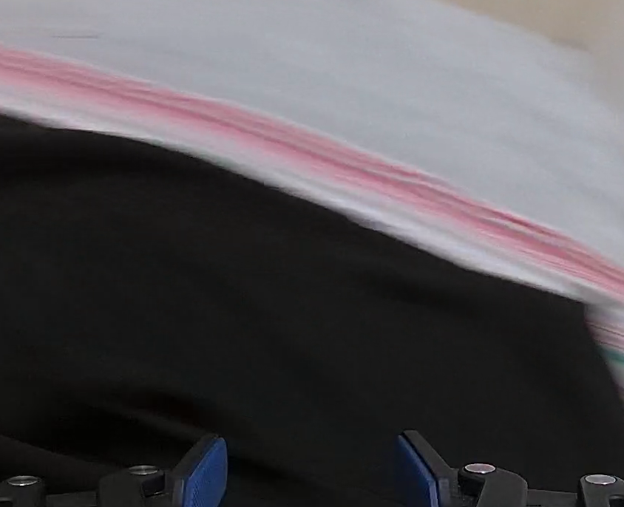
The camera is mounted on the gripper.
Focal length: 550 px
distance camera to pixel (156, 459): 22 centimetres
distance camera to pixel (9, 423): 20 centimetres
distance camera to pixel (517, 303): 40 centimetres
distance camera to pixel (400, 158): 52 centimetres
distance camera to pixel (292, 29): 70 centimetres
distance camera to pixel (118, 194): 32 centimetres
